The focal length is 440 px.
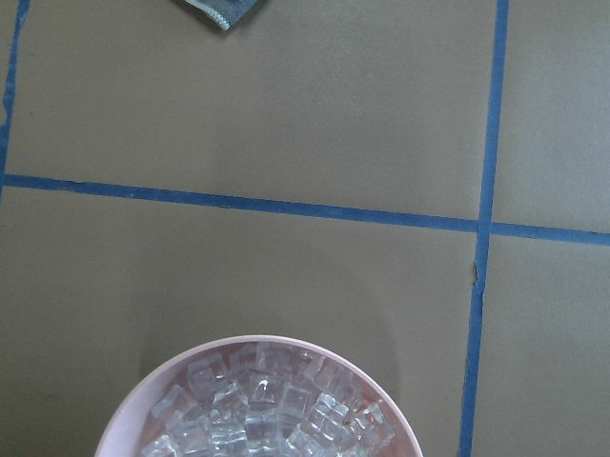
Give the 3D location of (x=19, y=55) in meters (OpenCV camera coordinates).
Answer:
(-0.243, -0.145, 0.371)

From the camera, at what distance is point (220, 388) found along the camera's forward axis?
30.5 centimetres

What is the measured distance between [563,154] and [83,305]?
412 mm

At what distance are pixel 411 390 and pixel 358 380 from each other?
0.332ft

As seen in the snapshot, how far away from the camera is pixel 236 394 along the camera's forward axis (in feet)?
0.997

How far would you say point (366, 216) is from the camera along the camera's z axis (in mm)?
360

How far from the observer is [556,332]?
0.354 metres

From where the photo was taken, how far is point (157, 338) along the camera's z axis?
0.357 m

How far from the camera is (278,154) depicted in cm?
36.4

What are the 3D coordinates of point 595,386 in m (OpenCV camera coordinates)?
(0.232, 0.128, 0.351)

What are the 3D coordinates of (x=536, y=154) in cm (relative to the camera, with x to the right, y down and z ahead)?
(18.9, -5.9, 36.1)

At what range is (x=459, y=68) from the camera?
1.200ft

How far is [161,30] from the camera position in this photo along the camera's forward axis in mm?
371

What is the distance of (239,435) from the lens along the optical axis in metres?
0.299

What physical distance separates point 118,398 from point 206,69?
279 mm

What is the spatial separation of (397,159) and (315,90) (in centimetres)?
8.9

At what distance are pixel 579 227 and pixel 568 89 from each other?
0.115m

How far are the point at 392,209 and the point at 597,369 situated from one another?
8.19 inches
